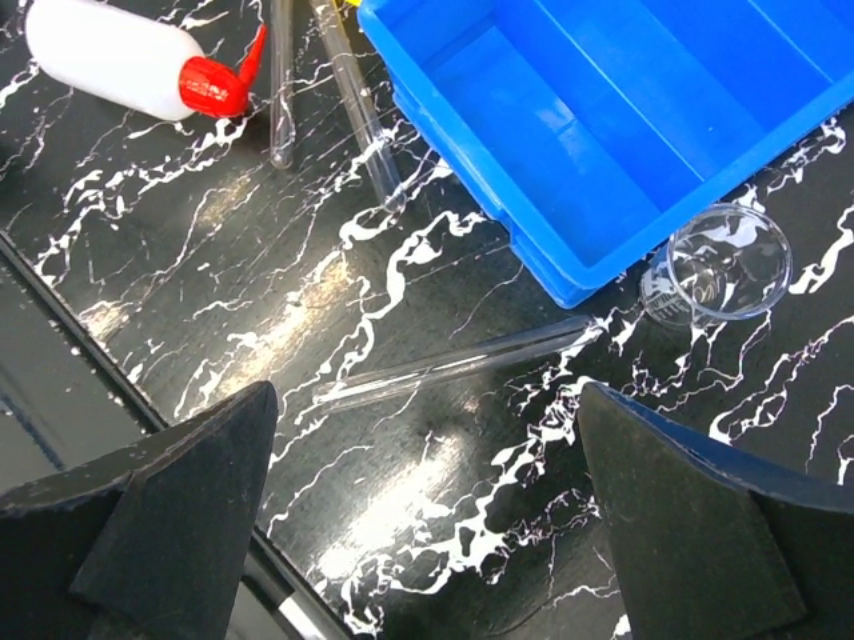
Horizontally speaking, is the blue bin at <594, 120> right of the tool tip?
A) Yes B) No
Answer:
A) Yes
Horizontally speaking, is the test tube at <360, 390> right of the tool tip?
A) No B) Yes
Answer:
A) No
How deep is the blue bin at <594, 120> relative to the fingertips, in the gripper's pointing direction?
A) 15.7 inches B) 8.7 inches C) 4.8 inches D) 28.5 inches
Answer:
B) 8.7 inches
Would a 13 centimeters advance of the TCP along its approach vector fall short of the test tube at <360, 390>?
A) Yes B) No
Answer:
B) No
